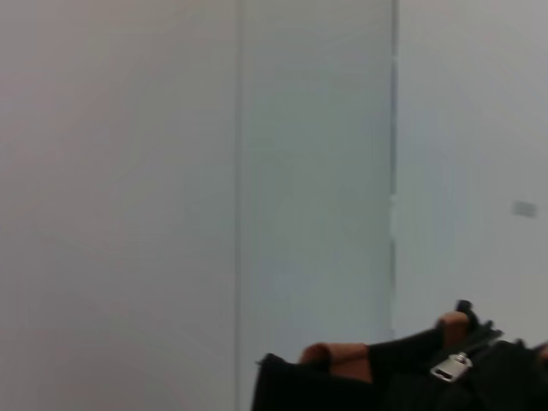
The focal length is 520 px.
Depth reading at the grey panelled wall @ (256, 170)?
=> Around 0.607 metres
